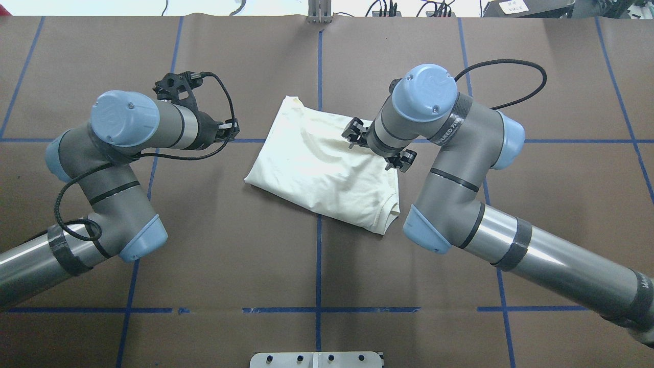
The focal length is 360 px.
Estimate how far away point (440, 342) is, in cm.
73.8
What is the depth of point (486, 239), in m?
0.495
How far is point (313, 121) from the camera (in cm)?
88.9
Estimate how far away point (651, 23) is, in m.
1.040
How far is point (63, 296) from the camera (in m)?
0.759
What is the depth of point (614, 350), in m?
0.738
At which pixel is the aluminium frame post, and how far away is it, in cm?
(319, 12), 99.1 cm
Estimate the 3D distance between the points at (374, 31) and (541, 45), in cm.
47.7
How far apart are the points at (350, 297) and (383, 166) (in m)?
0.316
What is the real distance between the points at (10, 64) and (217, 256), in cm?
81.1
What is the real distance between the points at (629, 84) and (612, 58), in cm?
8.9
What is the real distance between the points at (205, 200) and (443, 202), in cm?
56.0
